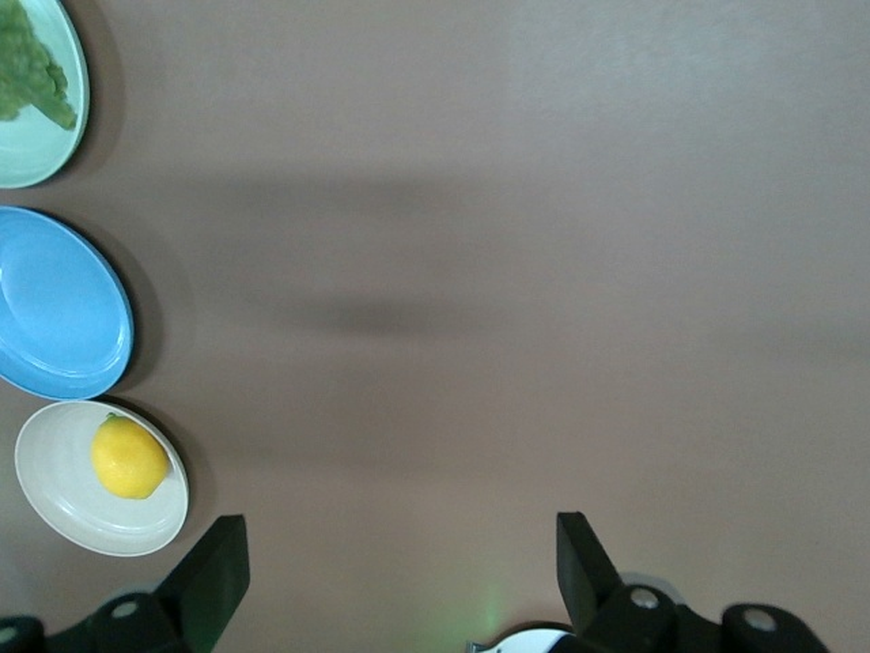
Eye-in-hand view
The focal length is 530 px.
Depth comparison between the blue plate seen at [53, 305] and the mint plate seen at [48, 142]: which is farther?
The blue plate.
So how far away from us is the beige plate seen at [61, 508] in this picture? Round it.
60 centimeters.
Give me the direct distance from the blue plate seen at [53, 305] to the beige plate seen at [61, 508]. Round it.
25 centimeters.
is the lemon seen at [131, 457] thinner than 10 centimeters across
Yep.
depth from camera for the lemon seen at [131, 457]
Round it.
51 centimeters.
